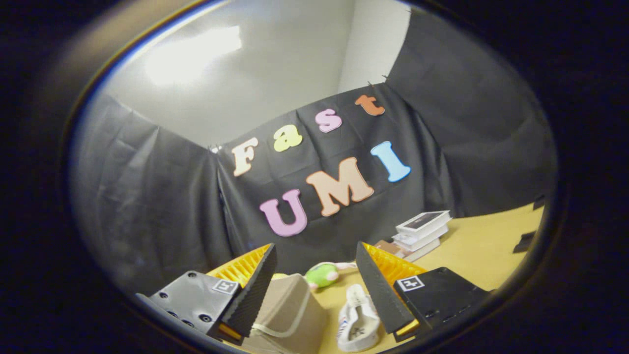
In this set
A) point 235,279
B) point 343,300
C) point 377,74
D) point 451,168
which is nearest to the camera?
point 235,279

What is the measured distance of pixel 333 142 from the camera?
1.131 metres

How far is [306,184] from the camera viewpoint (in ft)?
3.523

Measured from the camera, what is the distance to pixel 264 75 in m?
1.117

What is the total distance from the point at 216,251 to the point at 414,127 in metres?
1.787

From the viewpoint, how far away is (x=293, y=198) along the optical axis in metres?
1.057

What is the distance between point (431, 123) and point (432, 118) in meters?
0.049

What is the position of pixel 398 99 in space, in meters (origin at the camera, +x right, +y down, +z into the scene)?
(0.700, -0.840, 1.091)

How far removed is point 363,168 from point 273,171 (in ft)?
2.066

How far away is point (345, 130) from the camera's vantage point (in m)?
1.144

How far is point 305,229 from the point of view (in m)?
0.999

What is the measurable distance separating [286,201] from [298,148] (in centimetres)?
45.3

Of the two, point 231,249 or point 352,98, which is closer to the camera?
point 231,249

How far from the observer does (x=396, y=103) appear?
1.092m

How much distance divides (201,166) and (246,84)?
95.0 cm

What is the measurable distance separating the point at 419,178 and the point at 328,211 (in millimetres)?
662

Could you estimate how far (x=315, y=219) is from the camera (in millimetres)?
1008

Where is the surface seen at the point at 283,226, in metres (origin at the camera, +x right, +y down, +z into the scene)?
(-0.230, 0.333, 1.017)

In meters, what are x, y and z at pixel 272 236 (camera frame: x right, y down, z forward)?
(-0.304, 0.416, 1.006)

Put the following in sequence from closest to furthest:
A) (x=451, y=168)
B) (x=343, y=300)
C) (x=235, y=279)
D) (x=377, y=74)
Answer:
(x=235, y=279)
(x=343, y=300)
(x=451, y=168)
(x=377, y=74)

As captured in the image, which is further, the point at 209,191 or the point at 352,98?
the point at 352,98

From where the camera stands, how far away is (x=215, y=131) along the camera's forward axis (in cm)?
142.6

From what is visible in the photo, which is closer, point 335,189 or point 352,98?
point 335,189
